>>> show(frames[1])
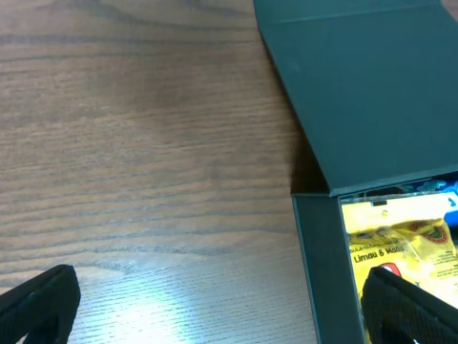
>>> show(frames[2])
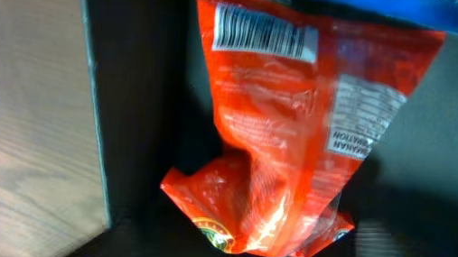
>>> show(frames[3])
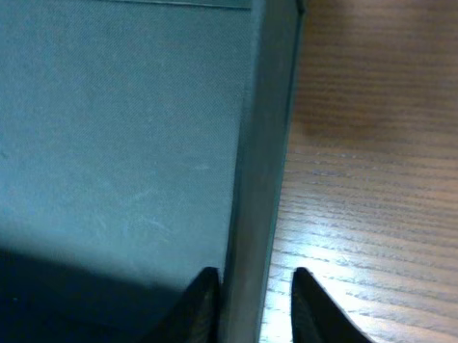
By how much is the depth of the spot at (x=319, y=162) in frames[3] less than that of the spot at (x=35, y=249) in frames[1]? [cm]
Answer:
11.8 cm
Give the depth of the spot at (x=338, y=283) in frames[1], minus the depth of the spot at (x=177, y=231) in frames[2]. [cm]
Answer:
7.4 cm
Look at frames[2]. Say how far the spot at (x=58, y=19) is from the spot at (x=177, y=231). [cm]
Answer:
15.3 cm
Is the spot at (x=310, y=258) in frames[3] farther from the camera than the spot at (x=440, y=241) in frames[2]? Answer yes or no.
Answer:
no
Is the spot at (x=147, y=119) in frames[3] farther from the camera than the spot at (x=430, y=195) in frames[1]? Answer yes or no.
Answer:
no
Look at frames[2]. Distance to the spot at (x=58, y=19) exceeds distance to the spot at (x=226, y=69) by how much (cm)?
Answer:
7.0 cm
